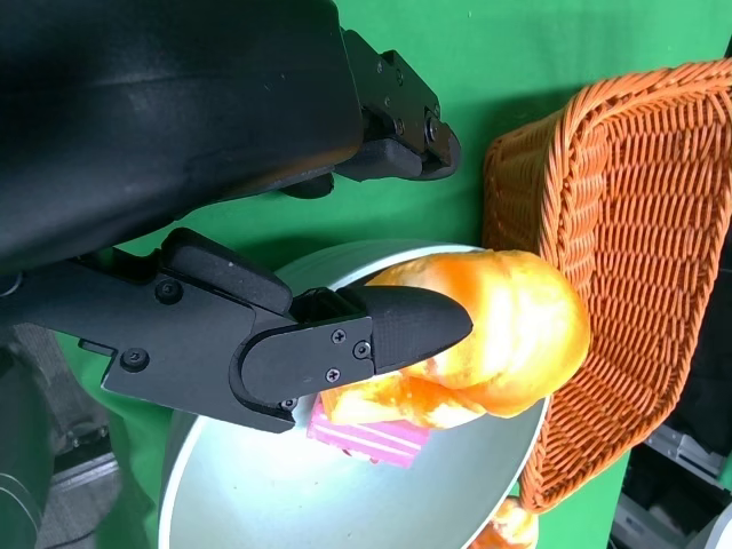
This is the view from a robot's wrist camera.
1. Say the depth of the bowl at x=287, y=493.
The camera is 26.9cm from the bowl at x=287, y=493.
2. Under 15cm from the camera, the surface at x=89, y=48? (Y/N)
Y
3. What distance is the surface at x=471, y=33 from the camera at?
Approximately 25.6cm.
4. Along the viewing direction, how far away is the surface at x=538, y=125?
Depth: 25.1cm.
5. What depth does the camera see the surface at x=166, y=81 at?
7.0cm or so.
